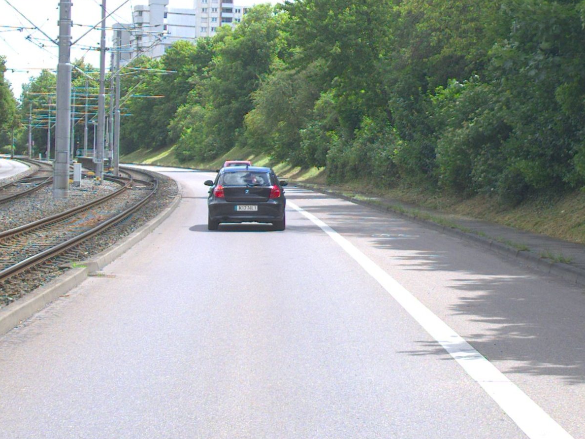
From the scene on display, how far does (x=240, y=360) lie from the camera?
43.1 ft

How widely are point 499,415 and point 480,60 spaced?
4228cm

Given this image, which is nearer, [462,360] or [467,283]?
[462,360]

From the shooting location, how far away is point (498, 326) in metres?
16.3

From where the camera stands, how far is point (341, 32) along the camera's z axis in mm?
68693

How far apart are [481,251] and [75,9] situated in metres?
31.9

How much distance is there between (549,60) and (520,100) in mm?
6158

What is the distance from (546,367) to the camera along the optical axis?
42.4ft

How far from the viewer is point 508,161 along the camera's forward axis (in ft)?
133

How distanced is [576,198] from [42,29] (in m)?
27.2

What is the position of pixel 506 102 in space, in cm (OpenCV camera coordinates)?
(542, -295, 4252)

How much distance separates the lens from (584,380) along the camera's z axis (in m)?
12.2

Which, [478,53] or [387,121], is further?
[387,121]

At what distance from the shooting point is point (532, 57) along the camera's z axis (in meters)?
38.9

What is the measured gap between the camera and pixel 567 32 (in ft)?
108

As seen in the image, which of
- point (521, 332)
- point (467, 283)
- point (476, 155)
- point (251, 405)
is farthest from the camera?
point (476, 155)

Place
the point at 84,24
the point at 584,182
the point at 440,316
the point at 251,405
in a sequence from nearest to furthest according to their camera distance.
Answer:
the point at 251,405
the point at 440,316
the point at 584,182
the point at 84,24

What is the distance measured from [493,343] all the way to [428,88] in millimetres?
41068

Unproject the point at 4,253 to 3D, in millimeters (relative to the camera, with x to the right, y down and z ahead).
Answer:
(-4973, 574, 29218)

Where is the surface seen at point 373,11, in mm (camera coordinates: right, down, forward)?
(3305, -8504, 69153)

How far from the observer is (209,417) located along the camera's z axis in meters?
10.2

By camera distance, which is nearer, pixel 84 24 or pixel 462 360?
pixel 462 360

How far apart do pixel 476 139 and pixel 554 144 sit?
430cm
